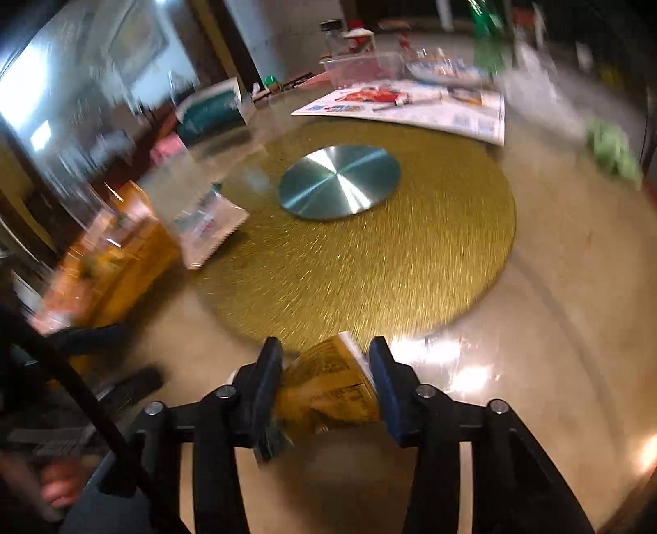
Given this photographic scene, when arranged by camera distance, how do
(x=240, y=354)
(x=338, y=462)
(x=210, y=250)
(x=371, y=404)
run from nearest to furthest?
1. (x=371, y=404)
2. (x=338, y=462)
3. (x=240, y=354)
4. (x=210, y=250)

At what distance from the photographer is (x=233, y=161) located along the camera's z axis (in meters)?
0.37

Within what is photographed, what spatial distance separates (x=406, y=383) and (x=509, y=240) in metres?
0.14

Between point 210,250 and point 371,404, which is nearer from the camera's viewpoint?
point 371,404

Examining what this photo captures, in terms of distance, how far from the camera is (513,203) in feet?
0.53

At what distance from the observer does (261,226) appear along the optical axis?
0.22 metres

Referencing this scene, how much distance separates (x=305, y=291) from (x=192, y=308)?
0.408ft

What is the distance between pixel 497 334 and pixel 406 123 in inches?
10.16

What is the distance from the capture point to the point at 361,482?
0.359 ft

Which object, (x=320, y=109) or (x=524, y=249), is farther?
(x=320, y=109)

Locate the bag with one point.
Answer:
[119, 255]

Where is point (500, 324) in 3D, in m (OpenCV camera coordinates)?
(0.115, 0.031, 0.136)

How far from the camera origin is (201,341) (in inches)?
7.62

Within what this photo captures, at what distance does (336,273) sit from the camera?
0.17 metres

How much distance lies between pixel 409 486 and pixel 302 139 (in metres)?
0.37

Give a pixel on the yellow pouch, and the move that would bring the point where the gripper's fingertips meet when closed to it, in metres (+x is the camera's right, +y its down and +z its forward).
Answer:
(329, 386), offset (0.000, 0.010, -0.029)

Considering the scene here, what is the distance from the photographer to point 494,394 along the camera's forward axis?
0.11 m

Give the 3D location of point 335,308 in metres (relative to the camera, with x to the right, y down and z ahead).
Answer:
(0.006, 0.019, 0.157)

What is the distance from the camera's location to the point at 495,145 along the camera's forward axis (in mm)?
223
